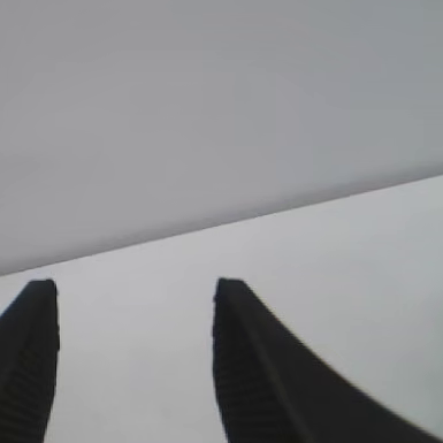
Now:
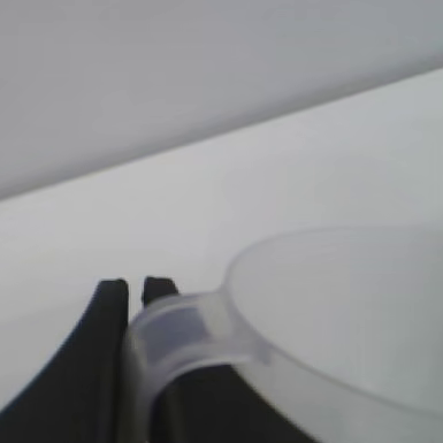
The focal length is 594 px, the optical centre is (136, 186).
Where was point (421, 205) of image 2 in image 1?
[439, 284]
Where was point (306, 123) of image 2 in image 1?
[346, 217]
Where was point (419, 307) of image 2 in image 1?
[438, 360]
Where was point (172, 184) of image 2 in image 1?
[240, 257]
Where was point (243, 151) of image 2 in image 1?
[296, 235]
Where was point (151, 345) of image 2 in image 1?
on the gripper
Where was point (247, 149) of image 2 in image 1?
[300, 233]
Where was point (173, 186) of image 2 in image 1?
[241, 259]
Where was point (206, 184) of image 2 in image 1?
[267, 259]
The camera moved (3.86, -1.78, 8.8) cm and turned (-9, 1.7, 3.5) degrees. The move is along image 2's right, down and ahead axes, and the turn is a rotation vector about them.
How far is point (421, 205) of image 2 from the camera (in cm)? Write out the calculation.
Match in image 1: (439, 284)
Lens distortion: small
Without the rotation = (439, 284) rotated by (9, -1.7, -3.5) degrees = (416, 172)
Parallax in y = 172 - 205 = -33 px
Pixels from centre = 172 - 186 = -14 px
Depth = (focal length · move down - pixels from centre · move ahead) / parallax = (594 · (-1.78) - (-14) · 8.8) / (-33) = (-1057.32 - (-123.2)) / (-33) = -934.12 / (-33) = 28.3 cm
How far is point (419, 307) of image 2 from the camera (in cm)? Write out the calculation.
Match in image 1: (438, 360)
Lens distortion: small
Without the rotation = (438, 360) rotated by (9, -1.7, -3.5) degrees = (414, 244)
Parallax in y = 244 - 307 = -63 px
Pixels from centre = 244 - 186 = 58 px
Depth = (focal length · move down - pixels from centre · move ahead) / parallax = (594 · (-1.78) - 58 · 8.8) / (-63) = (-1057.32 - 510.4) / (-63) = -1567.72 / (-63) = 24.9 cm
